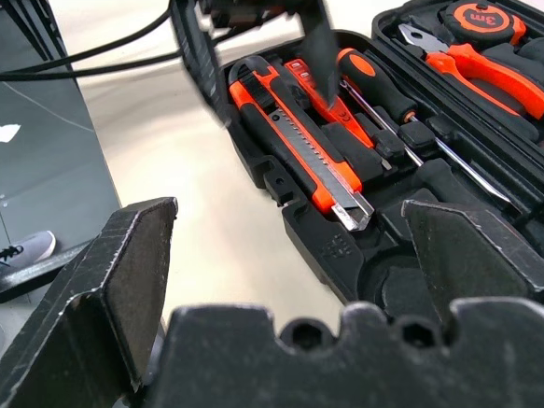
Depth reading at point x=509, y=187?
22.0 centimetres
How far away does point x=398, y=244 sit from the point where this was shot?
19.8 centimetres
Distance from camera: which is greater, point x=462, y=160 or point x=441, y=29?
Point x=441, y=29
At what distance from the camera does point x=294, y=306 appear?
19.9 centimetres
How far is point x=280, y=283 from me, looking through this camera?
20.7 centimetres
